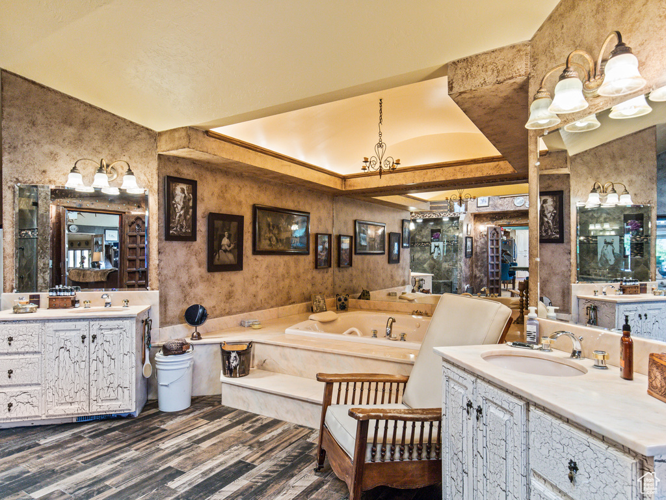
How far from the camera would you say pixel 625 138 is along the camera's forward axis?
1622mm

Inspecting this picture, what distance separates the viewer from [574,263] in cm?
194

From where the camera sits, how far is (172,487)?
7.37 feet

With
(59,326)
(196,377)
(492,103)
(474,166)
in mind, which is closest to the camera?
(492,103)

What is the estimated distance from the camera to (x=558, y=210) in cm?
202

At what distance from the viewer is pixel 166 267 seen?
3732mm

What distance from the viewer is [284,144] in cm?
446

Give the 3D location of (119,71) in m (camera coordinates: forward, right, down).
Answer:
(2.84, -1.60, -1.34)

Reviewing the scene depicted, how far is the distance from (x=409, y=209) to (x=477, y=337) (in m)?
3.32

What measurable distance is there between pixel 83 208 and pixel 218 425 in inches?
89.7

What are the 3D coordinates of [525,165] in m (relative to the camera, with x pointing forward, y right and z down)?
(3.86, 1.96, -0.87)

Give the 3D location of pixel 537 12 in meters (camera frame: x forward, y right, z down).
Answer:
(1.88, 1.02, -1.18)

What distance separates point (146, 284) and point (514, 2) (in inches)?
140

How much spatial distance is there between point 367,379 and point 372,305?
3.30 metres

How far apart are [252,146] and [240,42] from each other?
172cm

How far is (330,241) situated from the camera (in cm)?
582

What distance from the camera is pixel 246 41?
7.62ft

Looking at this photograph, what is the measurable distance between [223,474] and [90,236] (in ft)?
7.97

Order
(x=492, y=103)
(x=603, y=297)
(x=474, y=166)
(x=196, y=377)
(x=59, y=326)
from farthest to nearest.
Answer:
1. (x=474, y=166)
2. (x=196, y=377)
3. (x=59, y=326)
4. (x=492, y=103)
5. (x=603, y=297)

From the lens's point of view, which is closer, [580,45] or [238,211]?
[580,45]

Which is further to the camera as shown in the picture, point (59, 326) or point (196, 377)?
point (196, 377)

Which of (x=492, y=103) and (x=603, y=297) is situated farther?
(x=492, y=103)

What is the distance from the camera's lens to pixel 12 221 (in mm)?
3229
